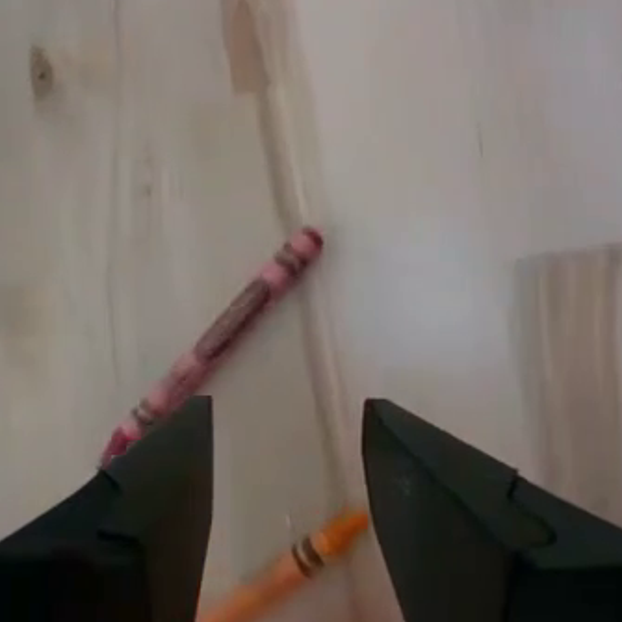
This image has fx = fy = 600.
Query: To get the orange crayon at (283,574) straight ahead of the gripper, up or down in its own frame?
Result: down
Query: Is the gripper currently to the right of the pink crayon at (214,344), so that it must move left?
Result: yes
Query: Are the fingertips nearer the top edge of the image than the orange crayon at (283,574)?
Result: yes
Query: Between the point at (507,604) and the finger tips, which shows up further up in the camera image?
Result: the finger tips
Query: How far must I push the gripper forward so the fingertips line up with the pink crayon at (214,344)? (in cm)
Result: 6.6 cm
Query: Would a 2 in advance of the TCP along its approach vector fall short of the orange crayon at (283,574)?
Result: no
